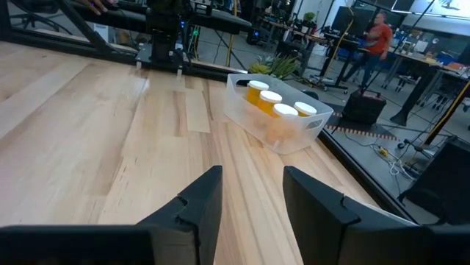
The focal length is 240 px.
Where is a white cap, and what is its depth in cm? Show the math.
Pixel: (305, 109)
Edge pixels: (294, 104), (316, 113)
Apparent size = √((316 − 294)² + (113 − 104)²) = 24 px
Real size ≈ 4.6 cm
Distance from the camera = focal length × real size ÷ apparent size = 240 × 4.6 ÷ 24 = 46.0 cm
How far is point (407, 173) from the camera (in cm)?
244.7
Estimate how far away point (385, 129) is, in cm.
359.8
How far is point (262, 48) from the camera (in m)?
4.656
